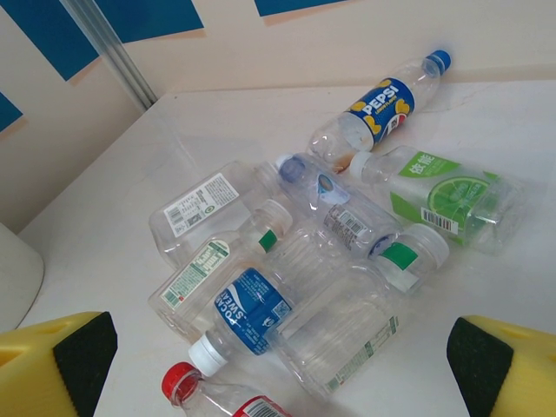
If you stretched a string from the plastic bottles near (252,309) straight to pixel (334,160), how long would it be?
a: 52 centimetres
b: 32 centimetres
c: 84 centimetres
d: 20 centimetres

d

What's the straight distance from pixel (476,248) over to pixel (486,60)?
a: 28 centimetres
b: 50 centimetres
c: 16 centimetres
d: 9 centimetres

a

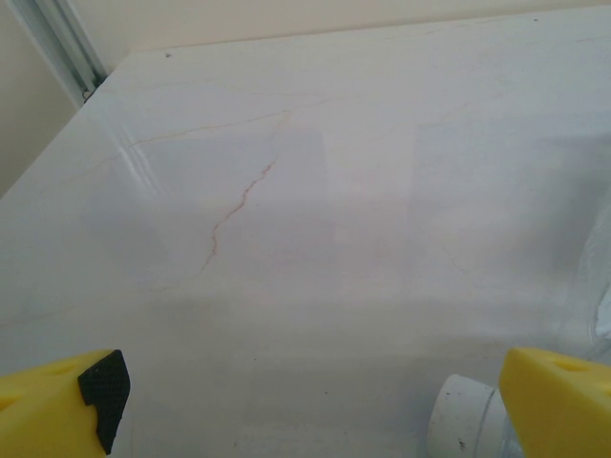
If you stretched a string from pixel (365,44) straight to the white bottle cap near (463,421), how long would it be?
a: 35 centimetres
b: 76 centimetres

a

What's the straight distance from pixel (133,396) over to pixel (139,265)?
a: 8 centimetres
b: 12 centimetres

a

